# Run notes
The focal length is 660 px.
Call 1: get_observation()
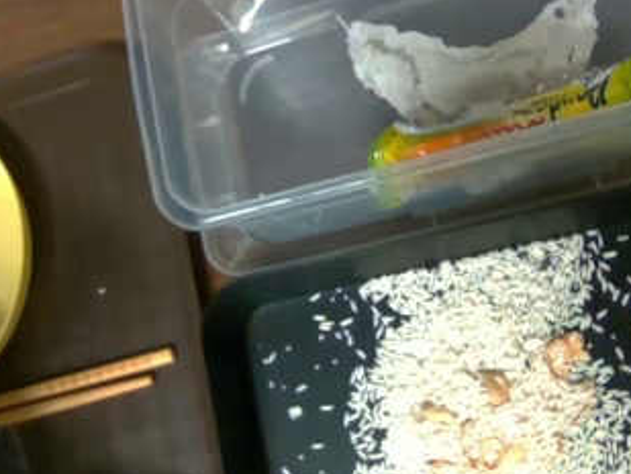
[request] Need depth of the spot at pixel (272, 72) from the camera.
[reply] ~371 millimeters.
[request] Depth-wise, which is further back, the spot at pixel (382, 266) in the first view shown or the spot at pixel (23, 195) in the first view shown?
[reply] The spot at pixel (23, 195) in the first view shown.
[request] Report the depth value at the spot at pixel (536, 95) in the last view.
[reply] ~306 millimeters.
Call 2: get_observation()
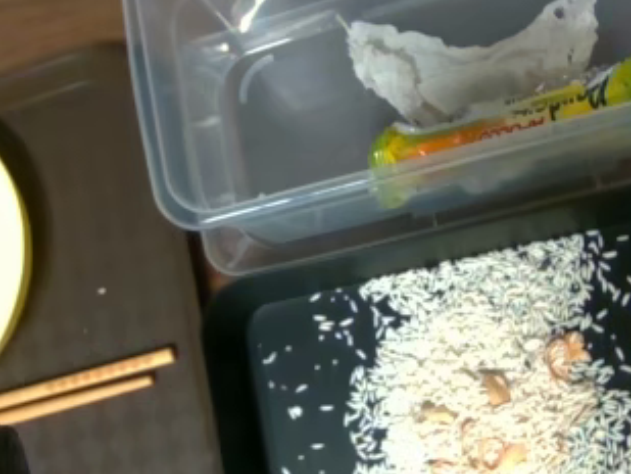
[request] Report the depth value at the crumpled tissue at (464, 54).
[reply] ~335 millimeters.
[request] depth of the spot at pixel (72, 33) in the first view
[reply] ~411 millimeters.
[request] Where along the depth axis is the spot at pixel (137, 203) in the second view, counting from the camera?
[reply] ~379 millimeters.
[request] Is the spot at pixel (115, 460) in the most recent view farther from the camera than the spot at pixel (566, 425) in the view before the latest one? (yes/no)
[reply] Yes.
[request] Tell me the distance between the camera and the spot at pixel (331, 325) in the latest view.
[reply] ~345 millimeters.
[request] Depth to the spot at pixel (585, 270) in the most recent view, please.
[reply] ~323 millimeters.
